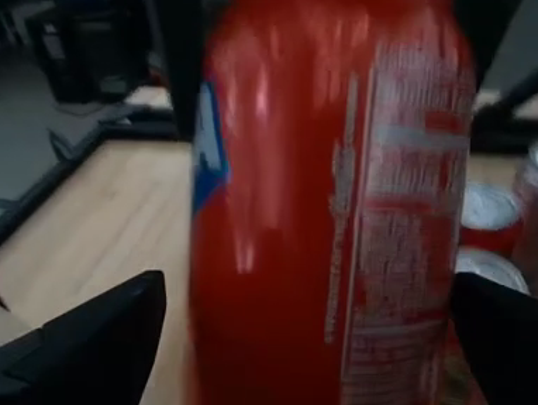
Q1. An arm moving in from the image's right side grabs the first object it reaches horizontally. Which is it, the red can at column 490, row 210 or the orange aluminium can at column 338, row 98?
A1. The red can

Q2. Suppose the robot picks up the red can at column 490, row 210, then the orange aluminium can at column 338, row 98. Which way does its hand move between the picks, left or right?
A2. Left

Q3. If a function returns true when its first argument is nearer the camera, does `check(the red can at column 490, row 210, the orange aluminium can at column 338, row 98)` return true?
A3. No

